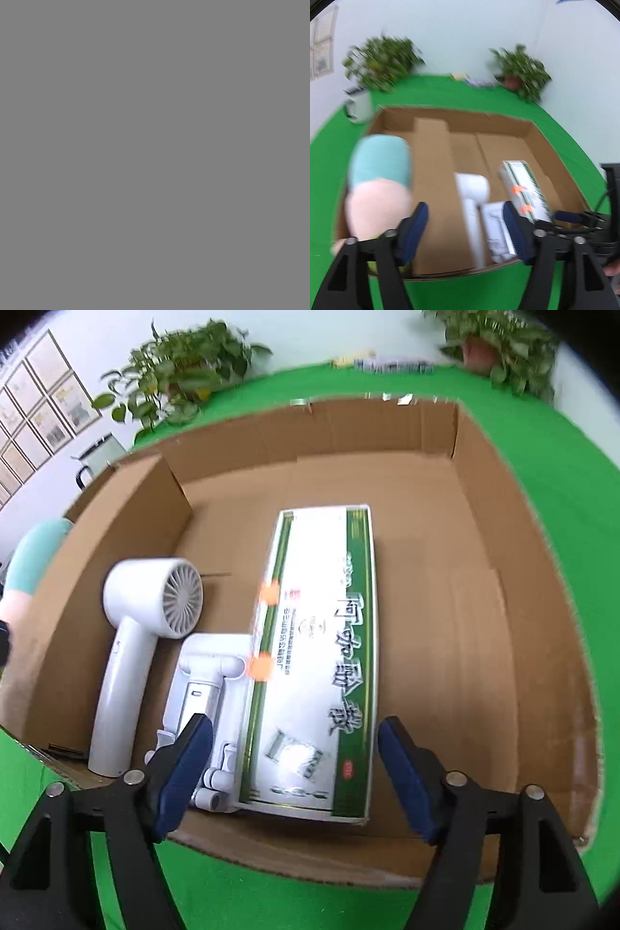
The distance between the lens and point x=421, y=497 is 222mm.
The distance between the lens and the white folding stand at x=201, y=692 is 147mm.
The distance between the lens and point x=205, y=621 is 196mm.
